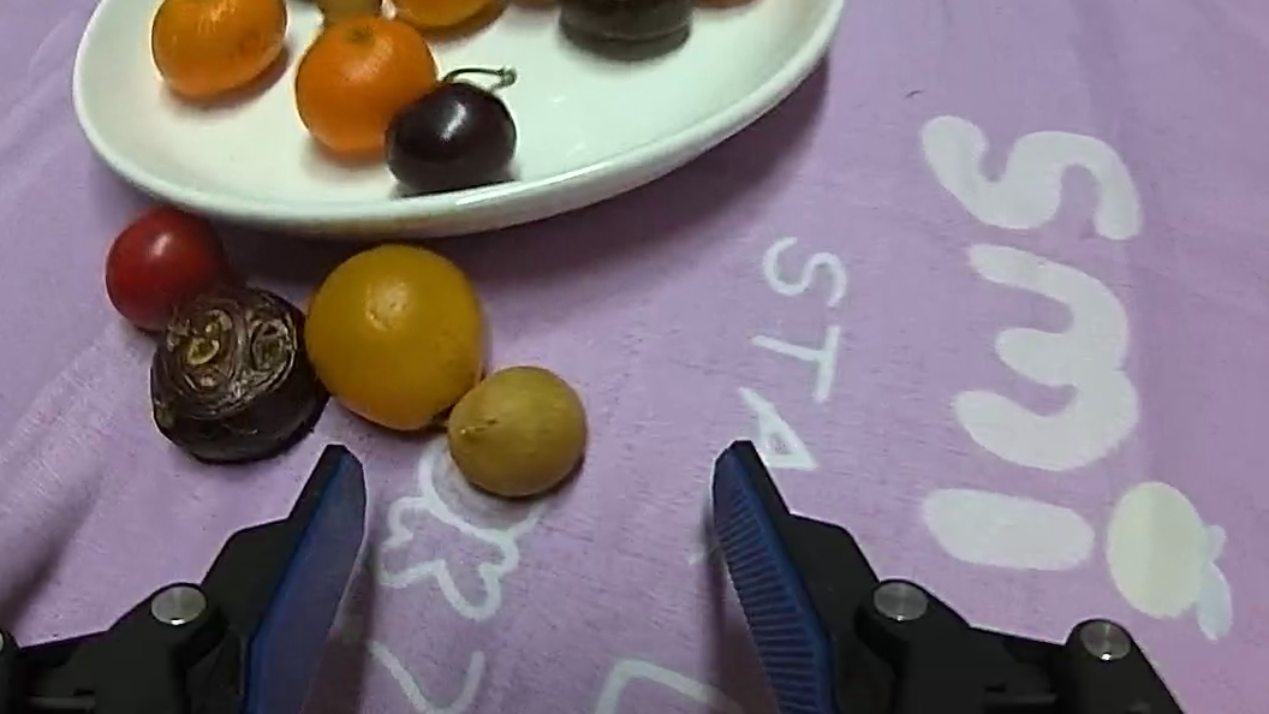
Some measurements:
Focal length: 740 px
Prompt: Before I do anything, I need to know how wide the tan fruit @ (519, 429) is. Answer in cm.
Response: roughly 2.6 cm

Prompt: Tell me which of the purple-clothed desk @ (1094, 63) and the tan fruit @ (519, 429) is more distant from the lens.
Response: the purple-clothed desk

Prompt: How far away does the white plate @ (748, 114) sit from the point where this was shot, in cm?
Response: roughly 15.3 cm

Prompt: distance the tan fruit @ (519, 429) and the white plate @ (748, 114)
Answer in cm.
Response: roughly 8.2 cm

